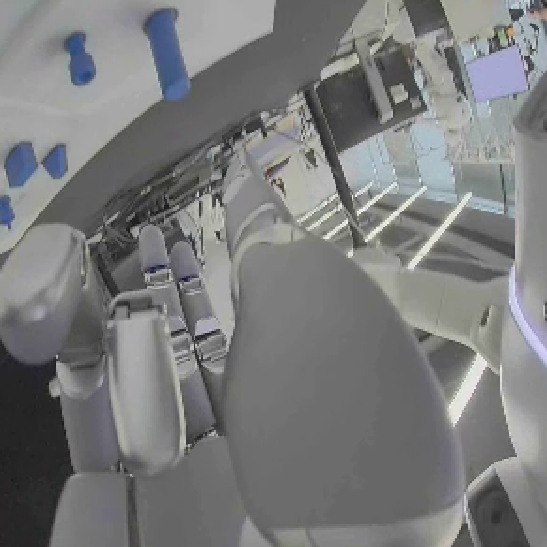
**Question:** is the spot at pixel (185, 126) further away than 20 cm from cam
Write 1 for yes and 0 for no.
**Answer:** 1

**Question:** Please report the distance between the lens and the spot at pixel (418, 292).
**Answer:** Looking through the camera, the spot at pixel (418, 292) is about 44.1 cm away.

**Question:** Please report the distance between the lens and the spot at pixel (76, 149).
**Answer:** The distance from the camera to the spot at pixel (76, 149) is 17.9 cm.

**Question:** Please determine how far apart the spot at pixel (418, 292) and the spot at pixel (76, 149) are.
**Answer:** Measured in 3D, the distance from the spot at pixel (418, 292) to the spot at pixel (76, 149) is 54.0 cm.

